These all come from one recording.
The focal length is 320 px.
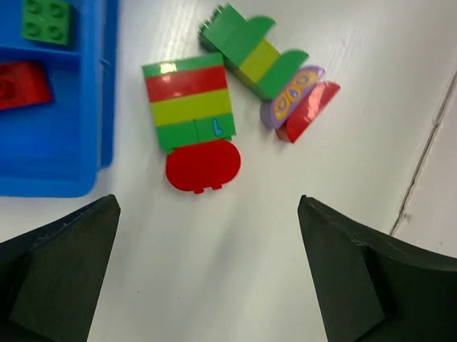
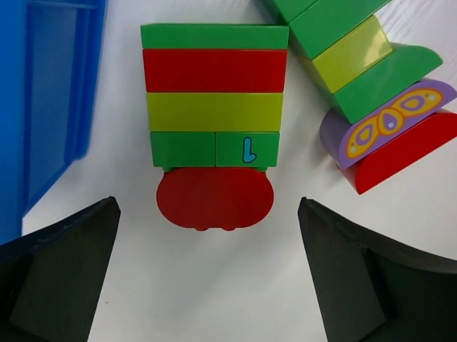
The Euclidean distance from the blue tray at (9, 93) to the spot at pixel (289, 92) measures 5 inches.
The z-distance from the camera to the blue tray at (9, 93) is 4 inches.
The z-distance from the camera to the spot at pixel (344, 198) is 8 inches.
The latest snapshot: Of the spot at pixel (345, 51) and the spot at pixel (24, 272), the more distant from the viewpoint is the spot at pixel (345, 51).
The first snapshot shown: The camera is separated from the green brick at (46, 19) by 9 inches.
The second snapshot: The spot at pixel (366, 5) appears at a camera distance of 5 inches.
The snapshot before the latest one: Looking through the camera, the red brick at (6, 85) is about 9 inches away.
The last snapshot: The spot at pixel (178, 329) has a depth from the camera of 10 inches.
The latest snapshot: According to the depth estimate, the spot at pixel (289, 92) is 7 inches from the camera.
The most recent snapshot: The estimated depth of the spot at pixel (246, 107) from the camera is 6 inches.
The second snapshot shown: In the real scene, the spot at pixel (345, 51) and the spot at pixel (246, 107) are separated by 2 inches, point to point.
